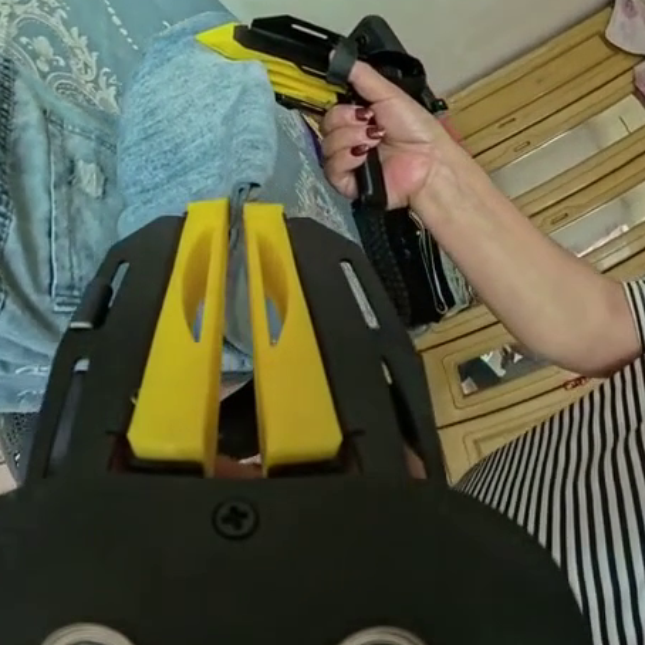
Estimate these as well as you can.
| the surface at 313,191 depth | 1312 millimeters |
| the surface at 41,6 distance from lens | 410 millimeters |
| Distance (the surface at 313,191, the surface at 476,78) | 1985 millimeters |
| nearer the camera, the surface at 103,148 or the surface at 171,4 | the surface at 103,148 |
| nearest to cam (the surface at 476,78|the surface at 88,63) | the surface at 88,63 |
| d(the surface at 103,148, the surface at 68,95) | 143 millimeters |
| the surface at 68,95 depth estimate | 450 millimeters |
